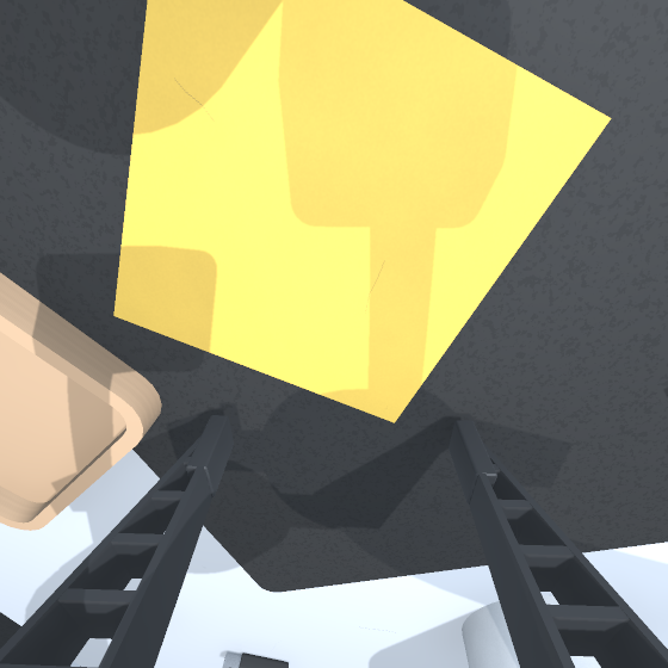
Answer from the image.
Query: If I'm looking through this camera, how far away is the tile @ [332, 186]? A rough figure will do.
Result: 3 inches or so.
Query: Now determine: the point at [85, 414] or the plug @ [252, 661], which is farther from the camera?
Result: The plug @ [252, 661] is the farther one.
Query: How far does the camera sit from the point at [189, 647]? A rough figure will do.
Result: Around 10 inches.
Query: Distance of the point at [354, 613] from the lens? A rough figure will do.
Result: The point at [354, 613] sits about 9 inches away.
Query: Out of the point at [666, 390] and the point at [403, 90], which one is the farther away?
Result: My answer is the point at [666, 390].
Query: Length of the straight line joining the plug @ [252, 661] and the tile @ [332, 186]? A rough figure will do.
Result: Looks like 13 inches.
